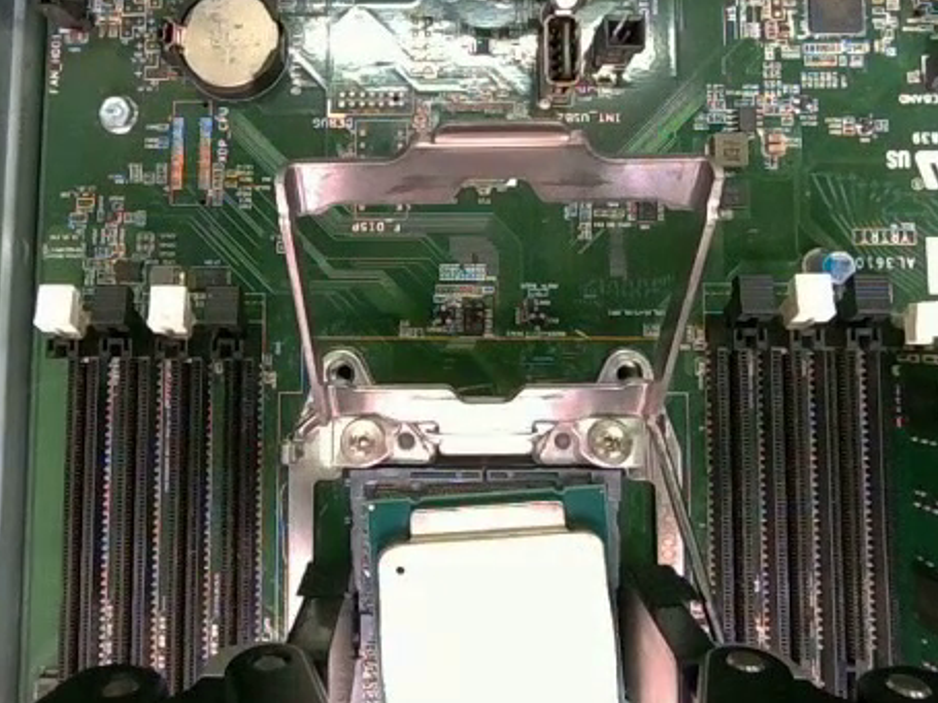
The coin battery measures 2 cm across.
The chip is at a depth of 14 cm.
